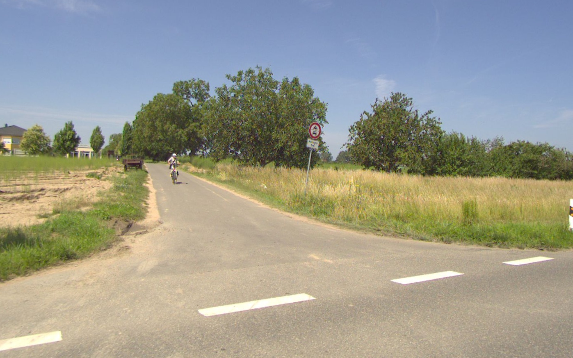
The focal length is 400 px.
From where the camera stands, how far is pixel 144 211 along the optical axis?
1198 centimetres

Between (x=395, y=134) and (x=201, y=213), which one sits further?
(x=395, y=134)

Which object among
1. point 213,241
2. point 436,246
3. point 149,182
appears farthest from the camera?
point 149,182

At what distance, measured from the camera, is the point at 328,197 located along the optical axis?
13723mm

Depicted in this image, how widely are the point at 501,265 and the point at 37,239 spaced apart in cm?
807

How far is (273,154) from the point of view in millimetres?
30758

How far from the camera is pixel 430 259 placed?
7.84m

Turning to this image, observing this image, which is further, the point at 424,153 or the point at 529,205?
the point at 424,153

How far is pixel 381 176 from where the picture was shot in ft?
92.7

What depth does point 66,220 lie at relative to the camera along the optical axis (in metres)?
8.47

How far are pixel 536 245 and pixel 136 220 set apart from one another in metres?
10.1

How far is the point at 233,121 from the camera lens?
97.2 feet

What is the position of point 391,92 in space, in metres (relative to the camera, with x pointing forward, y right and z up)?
(38.45, 9.59, 7.72)

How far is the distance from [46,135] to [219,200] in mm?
73896

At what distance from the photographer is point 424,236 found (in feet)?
34.6

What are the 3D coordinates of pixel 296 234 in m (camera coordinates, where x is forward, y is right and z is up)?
(9.49, 0.22, -1.25)

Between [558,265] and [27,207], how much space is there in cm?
1262

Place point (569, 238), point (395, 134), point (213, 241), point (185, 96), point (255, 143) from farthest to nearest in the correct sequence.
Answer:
1. point (185, 96)
2. point (395, 134)
3. point (255, 143)
4. point (569, 238)
5. point (213, 241)

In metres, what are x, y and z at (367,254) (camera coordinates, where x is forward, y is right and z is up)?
(8.02, 1.54, -1.41)

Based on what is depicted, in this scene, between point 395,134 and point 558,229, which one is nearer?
point 558,229

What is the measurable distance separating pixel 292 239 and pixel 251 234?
3.11ft

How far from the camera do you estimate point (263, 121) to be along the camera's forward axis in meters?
29.5

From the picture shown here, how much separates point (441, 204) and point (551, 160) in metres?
39.3
